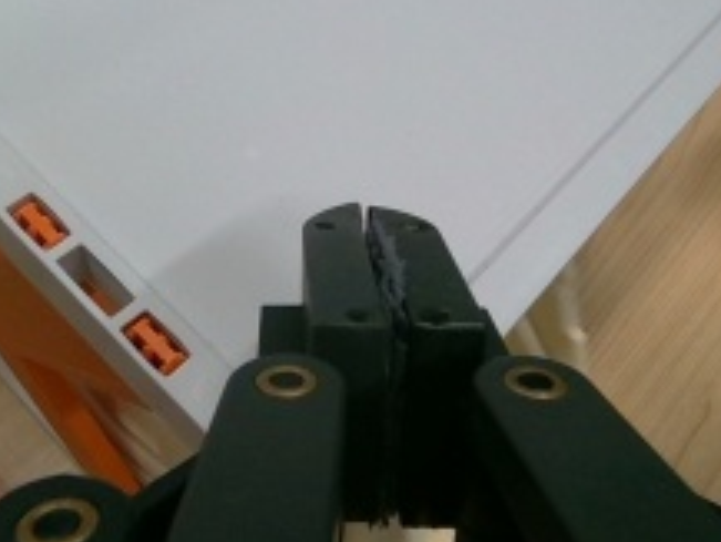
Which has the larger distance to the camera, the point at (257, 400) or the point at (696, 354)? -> The point at (696, 354)
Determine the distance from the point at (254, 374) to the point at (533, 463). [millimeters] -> About 28 mm
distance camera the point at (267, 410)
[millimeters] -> About 68 mm
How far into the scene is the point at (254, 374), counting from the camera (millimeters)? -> About 74 mm
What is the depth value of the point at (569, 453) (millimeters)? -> About 66 mm
